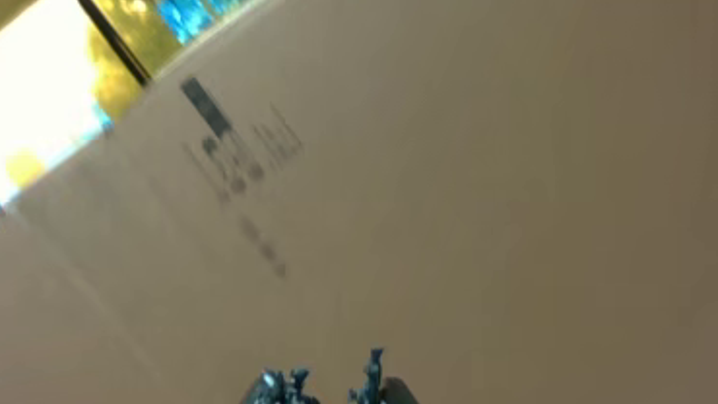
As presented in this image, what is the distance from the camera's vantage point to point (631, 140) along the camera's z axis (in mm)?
648

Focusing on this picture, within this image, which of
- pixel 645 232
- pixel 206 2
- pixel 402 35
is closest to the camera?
pixel 402 35

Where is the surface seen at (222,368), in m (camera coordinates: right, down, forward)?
(-0.156, 0.188, 0.719)

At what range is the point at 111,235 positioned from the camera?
683mm

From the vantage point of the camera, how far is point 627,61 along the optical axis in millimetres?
628

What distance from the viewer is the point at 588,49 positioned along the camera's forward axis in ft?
2.052

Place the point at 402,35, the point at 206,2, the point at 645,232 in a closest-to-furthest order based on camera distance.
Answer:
1. the point at 402,35
2. the point at 645,232
3. the point at 206,2

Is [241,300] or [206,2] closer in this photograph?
[241,300]

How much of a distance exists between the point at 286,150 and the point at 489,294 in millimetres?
270

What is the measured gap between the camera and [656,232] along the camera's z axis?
2.208ft

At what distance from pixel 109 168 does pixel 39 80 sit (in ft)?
7.363

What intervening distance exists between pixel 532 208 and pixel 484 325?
0.460 feet

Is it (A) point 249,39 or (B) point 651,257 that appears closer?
(A) point 249,39

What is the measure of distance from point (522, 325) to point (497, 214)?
0.130 meters

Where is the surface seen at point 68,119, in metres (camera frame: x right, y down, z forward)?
(-1.234, -0.351, 2.622)

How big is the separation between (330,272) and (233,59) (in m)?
0.250

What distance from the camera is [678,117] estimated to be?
2.103 ft

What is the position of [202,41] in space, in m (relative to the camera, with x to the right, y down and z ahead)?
(-0.161, -0.165, 0.637)

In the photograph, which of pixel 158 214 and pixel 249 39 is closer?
pixel 249 39

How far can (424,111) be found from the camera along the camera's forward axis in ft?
2.123

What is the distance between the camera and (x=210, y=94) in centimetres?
64.8

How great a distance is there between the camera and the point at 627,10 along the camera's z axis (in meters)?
0.616

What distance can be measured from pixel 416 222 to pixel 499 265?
0.102 metres
